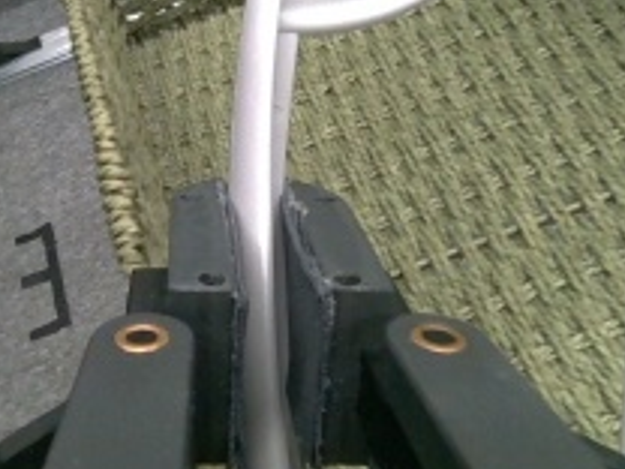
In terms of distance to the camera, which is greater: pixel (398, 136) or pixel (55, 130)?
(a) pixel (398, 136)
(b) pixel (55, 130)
(b) pixel (55, 130)

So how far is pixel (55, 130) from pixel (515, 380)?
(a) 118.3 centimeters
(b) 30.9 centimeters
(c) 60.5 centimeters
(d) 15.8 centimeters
(a) 118.3 centimeters

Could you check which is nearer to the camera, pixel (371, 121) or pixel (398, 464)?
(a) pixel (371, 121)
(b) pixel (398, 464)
(b) pixel (398, 464)

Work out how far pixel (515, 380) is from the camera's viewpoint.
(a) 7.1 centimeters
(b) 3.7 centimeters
(a) 7.1 centimeters

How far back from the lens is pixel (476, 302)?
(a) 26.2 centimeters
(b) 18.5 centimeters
(a) 26.2 centimeters

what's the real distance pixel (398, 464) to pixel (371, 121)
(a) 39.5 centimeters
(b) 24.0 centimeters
(b) 24.0 centimeters

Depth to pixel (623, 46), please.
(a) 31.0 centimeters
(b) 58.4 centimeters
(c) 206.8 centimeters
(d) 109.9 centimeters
(a) 31.0 centimeters

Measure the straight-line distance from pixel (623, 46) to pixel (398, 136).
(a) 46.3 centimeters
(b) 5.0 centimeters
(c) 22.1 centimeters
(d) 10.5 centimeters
(d) 10.5 centimeters

